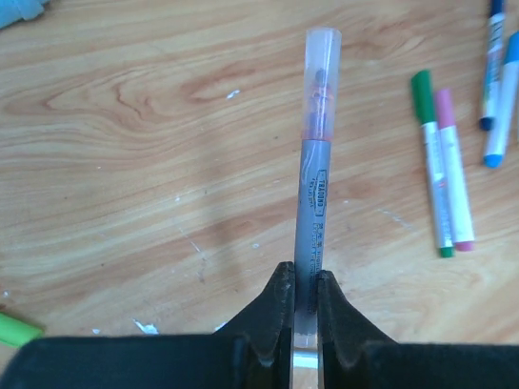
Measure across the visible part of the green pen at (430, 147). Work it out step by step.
Actual span ≈ 13.8 cm
Edge pixels: (419, 73), (447, 256)
Span in pixels = √((447 − 419)² + (256 − 73)²) = 185 px
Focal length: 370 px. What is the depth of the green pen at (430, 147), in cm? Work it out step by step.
Distance from the camera = focal length × actual span / span in pixels = 370 × 13.8 / 185 = 27.6 cm
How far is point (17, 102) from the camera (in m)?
0.218
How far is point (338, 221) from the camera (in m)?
0.256
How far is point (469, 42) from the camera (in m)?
0.304
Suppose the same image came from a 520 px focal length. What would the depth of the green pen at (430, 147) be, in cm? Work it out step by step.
Distance from the camera = focal length × actual span / span in pixels = 520 × 13.8 / 185 = 38.8 cm
